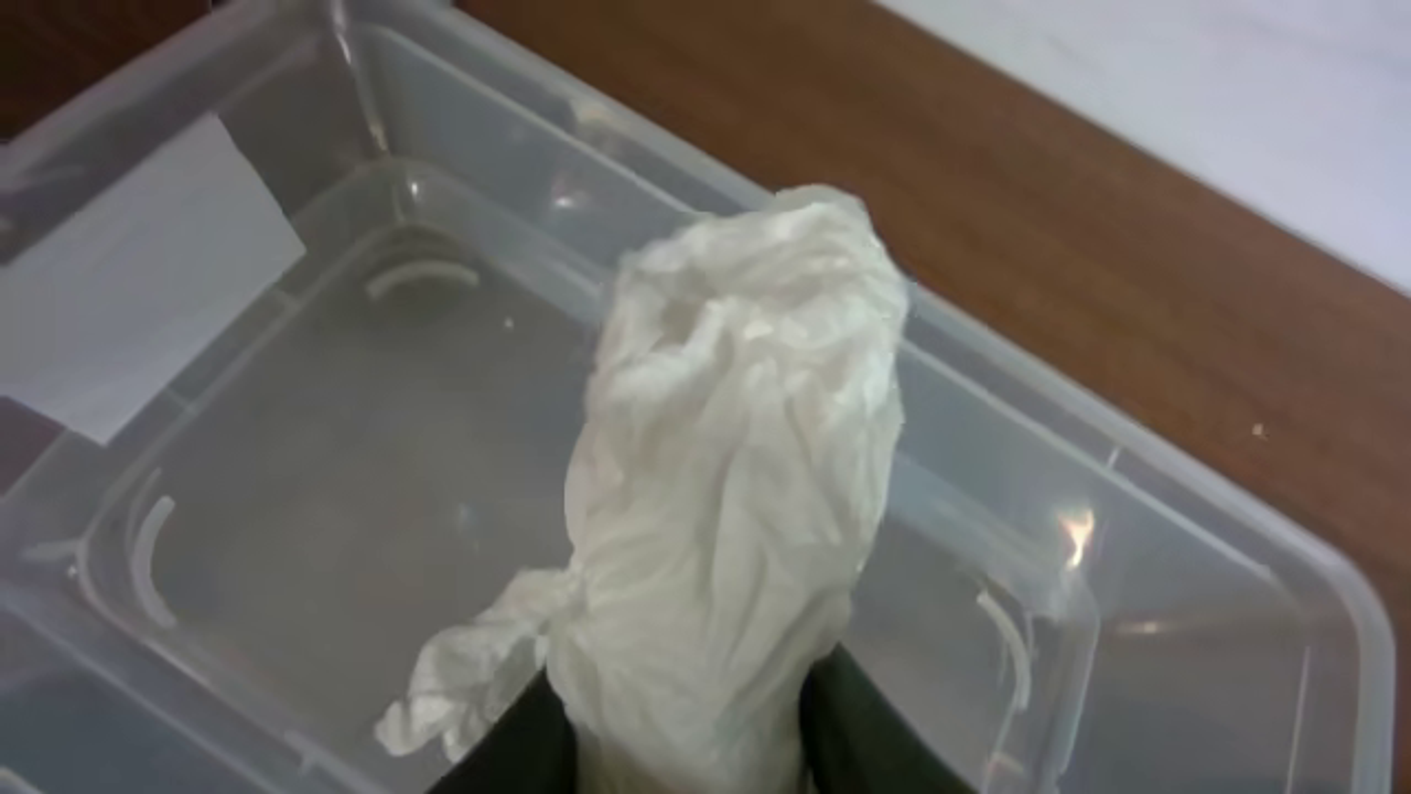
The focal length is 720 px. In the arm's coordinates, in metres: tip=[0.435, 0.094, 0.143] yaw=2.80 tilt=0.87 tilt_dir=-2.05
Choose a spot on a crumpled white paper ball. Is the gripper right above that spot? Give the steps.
Crumpled white paper ball: at (739, 464)
Where the gripper would land: (699, 651)
Offset right in the image ≈ 0.001 m
Offset up in the image ≈ 0.019 m
Image right, in the arm's axes = (cos(yaw), sin(yaw)) = (cos(2.80), sin(2.80)) = (-0.942, 0.335)
Image up, in the arm's axes = (-sin(yaw), cos(yaw)) = (-0.335, -0.942)
Move = offset right × image right + offset up × image up = 0.001 × (-0.942, 0.335) + 0.019 × (-0.335, -0.942) = (-0.007, -0.018) m
New position = tip + move = (0.435, 0.094) + (-0.007, -0.018) = (0.428, 0.076) m
Length of the move = √((-0.007)² + (-0.018)²) = 0.019 m
Lined up (within 0.02 m)? 0.019 < 0.02, so yes
